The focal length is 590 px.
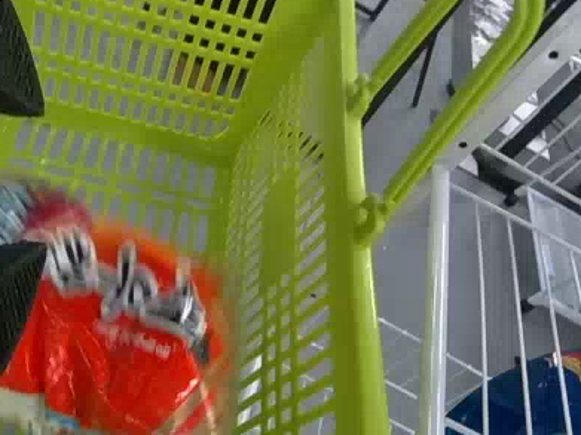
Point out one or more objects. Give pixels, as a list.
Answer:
- red bag (115,349)

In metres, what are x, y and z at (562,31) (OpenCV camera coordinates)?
(0.142, -0.098, 0.310)

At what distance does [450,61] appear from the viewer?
2.857 m

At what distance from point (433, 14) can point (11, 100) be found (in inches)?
6.18

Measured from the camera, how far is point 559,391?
14.68 inches

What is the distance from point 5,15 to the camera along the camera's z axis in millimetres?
135

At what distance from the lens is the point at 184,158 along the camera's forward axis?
0.514m

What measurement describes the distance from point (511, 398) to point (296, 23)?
289mm

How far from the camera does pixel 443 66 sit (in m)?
2.791

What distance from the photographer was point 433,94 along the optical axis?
2578mm

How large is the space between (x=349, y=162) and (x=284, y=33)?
18.1cm

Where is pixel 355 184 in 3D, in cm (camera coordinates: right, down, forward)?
(2.9, -1.5, 27.1)

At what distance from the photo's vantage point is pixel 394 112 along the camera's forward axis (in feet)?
7.709

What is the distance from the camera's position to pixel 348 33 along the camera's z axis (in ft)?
1.137
